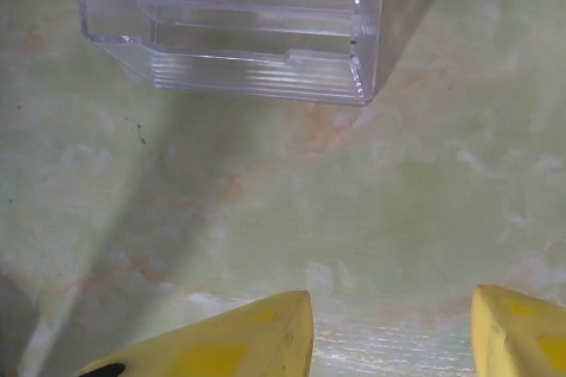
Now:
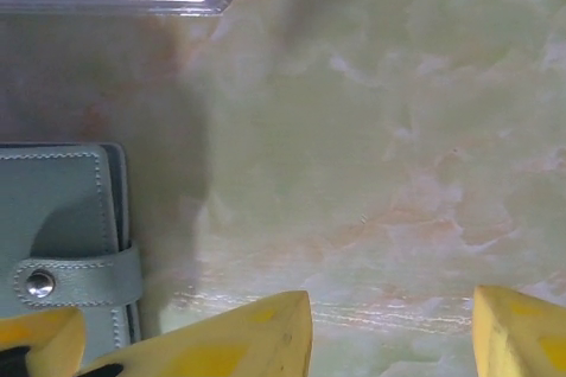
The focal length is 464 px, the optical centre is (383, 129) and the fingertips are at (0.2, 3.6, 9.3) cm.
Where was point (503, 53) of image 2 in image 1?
out of view
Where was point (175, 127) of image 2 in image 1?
[310, 200]
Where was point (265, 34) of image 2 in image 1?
[402, 126]
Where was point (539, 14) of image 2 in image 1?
out of view
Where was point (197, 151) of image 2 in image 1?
[329, 222]
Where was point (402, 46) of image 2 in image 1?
[524, 146]
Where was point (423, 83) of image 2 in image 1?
[539, 178]
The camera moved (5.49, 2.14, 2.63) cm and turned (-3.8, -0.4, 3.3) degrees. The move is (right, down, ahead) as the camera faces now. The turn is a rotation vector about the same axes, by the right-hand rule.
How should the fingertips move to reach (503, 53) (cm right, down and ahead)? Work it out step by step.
Match in image 1: out of view, so can't triangulate
Estimated depth ≈ 16.9 cm
Right of the camera = (x − centre x) × depth ÷ focal length = (503 − 383) × 16.9 ÷ 464 = 4.4 cm
Down from the camera = (y − centre y) × depth ÷ focal length = (53 − 129) × 16.9 ÷ 464 = -2.8 cm
Offset = (right, down, depth) − fingertips = (4.4, -2.8, 16.9) − (0.2, 3.6, 9.3) = (4.2, -6.4, 7.6) cm
Between the fingers? no
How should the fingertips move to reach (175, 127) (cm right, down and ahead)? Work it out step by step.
Match in image 1: (310, 200)
Lens distortion: small
Without the rotation = (310, 200) rotated by (3.8, 0.4, -3.3) degrees = (317, 173)
Disparity in x = 317 − 175 = 142 px
Pixels from centre = 317 − 383 = -66 px
Depth = (focal length × move right − pixels from centre × move ahead) ÷ disparity = (464 × 5.49 − (-66) × 2.63) ÷ 142 = (2547.36 − (-173.58)) ÷ 142 = 2720.94 ÷ 142 = 19.2 cm
Right of the camera = (x − centre x) × depth ÷ focal length = (175 − 383) × 19.2 ÷ 464 = -8.6 cm
Down from the camera = (y − centre y) × depth ÷ focal length = (127 − 129) × 19.2 ÷ 464 = -0.1 cm
Offset = (right, down, depth) − fingertips = (-8.6, -0.1, 19.2) − (0.2, 3.6, 9.3) = (-8.8, -3.7, 9.9) cm
Between the fingers? no
